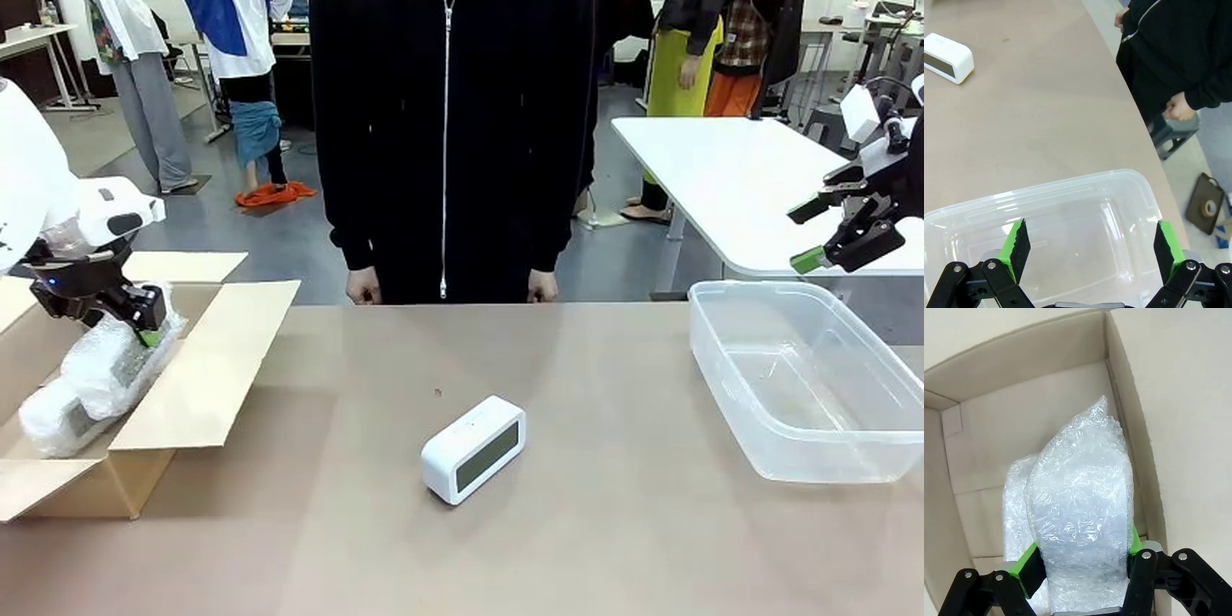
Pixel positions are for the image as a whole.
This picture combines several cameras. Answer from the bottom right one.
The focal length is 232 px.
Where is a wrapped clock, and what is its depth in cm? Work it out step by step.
Location: (1080, 494)
Opposite edges: (1027, 514), (1133, 497)
Size in pixels = √((1133 - 1027)² + (514 - 497)²) = 107 px
Real size ≈ 5.7 cm
Depth = focal length · real size / size in pixels = 232 · 5.7 / 107 = 12.4 cm
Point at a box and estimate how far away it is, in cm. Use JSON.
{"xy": [1023, 404], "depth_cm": 27.6}
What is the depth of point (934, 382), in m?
0.21
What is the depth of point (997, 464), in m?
0.29
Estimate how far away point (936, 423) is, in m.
0.29
